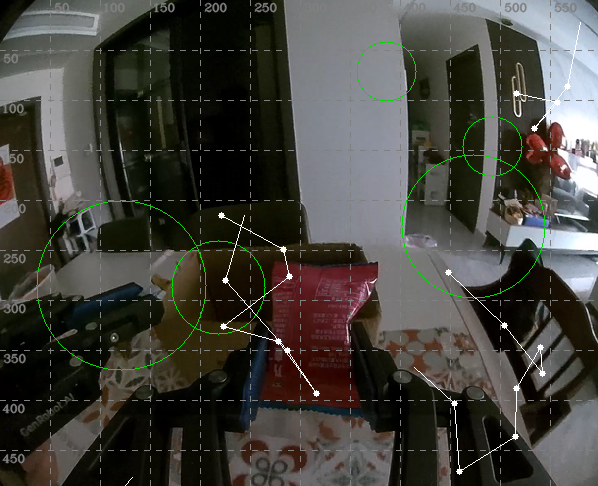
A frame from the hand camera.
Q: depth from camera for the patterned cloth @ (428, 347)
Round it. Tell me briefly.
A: It's roughly 0.3 meters from the lens.
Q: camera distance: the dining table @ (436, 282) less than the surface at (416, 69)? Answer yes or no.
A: Yes.
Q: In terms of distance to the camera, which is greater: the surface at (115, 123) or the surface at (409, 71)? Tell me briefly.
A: The surface at (409, 71), it's more distant.
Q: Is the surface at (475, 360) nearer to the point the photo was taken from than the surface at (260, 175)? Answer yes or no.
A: Yes.
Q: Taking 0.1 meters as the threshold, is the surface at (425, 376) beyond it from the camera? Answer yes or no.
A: Yes.
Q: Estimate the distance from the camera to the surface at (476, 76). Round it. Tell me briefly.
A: 1.7 meters from the camera.
